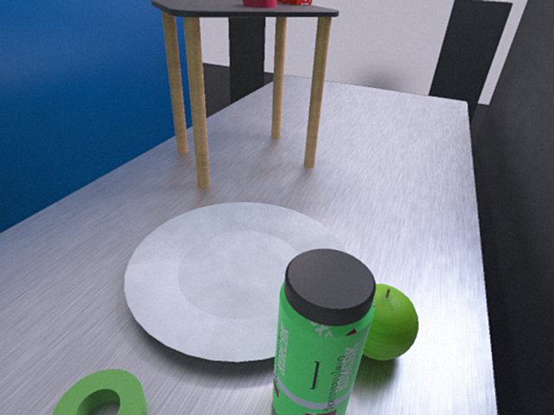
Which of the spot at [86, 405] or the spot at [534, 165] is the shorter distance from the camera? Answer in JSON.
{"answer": "spot at [86, 405]"}

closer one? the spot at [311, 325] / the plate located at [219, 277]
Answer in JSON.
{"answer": "spot at [311, 325]"}

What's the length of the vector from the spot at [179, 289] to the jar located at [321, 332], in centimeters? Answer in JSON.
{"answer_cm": 23.7}

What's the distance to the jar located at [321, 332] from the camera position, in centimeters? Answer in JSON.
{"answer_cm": 21.8}

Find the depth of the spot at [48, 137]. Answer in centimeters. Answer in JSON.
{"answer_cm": 89.2}

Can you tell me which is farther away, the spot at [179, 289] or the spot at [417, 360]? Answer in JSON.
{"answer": "spot at [179, 289]"}

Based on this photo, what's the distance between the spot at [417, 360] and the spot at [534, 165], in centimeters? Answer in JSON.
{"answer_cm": 41.4}

